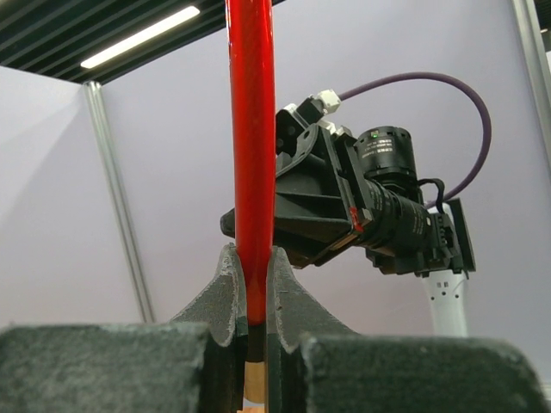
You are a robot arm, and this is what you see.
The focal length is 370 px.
How much farther the spot at pixel x=34, y=249 is than the spot at pixel x=316, y=317 from the camera: 716 mm.
The depth of the spot at pixel x=530, y=318 is 742 mm.
The spot at pixel x=81, y=50 is at a depth of 3042 mm.
Between the spot at pixel x=71, y=287 and the spot at pixel x=141, y=156, the one that lies farther from the camera is the spot at pixel x=141, y=156.
The estimated distance from the spot at pixel x=81, y=50 to the spot at pixel x=394, y=268 is 3457 mm.
The Euclidean distance from the spot at pixel x=530, y=318 to the spot at pixel x=141, y=156 measures 987 mm.
Seen from the camera, the spot at pixel x=394, y=268 lies at a depth of 394 mm.
The 3D distance between the spot at pixel x=34, y=249 and the spot at pixel x=71, y=287 comes to 128 mm.
